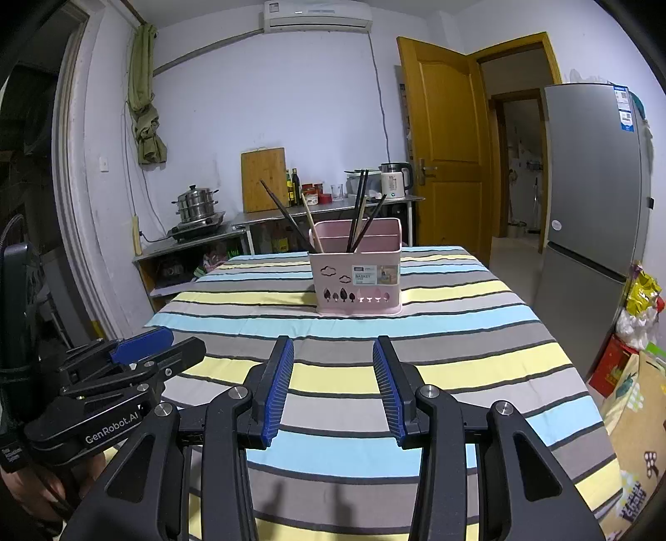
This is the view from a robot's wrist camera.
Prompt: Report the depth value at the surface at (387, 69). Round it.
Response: 1.53 m

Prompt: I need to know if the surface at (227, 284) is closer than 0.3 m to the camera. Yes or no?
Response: No

